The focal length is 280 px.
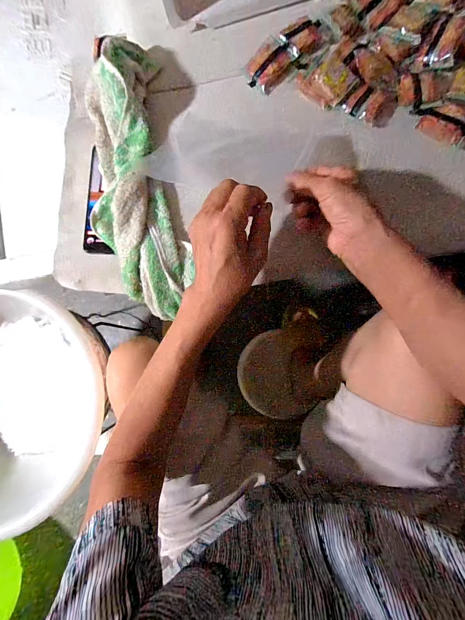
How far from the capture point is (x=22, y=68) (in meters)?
0.435

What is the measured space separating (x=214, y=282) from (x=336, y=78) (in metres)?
0.313

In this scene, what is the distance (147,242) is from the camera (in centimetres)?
35.6

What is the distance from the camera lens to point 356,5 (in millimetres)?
374

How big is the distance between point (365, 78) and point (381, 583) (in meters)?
0.514

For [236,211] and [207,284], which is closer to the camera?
[236,211]

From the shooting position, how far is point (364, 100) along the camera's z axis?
355mm

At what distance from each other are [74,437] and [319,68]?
76.9 centimetres

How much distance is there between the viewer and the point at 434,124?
35.0cm

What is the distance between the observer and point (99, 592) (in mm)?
197

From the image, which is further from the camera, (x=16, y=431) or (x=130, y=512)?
(x=16, y=431)

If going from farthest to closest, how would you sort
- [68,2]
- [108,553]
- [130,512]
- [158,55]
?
[68,2]
[158,55]
[130,512]
[108,553]

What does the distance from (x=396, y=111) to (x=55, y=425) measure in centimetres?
79.4

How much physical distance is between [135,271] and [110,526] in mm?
266

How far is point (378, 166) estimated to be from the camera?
36.8 cm

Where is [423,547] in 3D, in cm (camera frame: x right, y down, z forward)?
(16.1, 19.9, 23.5)

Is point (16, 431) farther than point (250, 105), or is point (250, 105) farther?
point (16, 431)

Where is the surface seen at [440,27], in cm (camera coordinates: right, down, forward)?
(25.8, -34.9, 34.6)

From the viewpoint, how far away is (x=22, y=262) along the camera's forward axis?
0.416 metres

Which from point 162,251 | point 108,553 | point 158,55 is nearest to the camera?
point 108,553

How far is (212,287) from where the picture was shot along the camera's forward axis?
0.876 ft

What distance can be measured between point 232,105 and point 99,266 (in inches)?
11.57

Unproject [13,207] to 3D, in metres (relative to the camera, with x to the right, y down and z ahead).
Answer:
(-0.329, -0.154, 0.421)
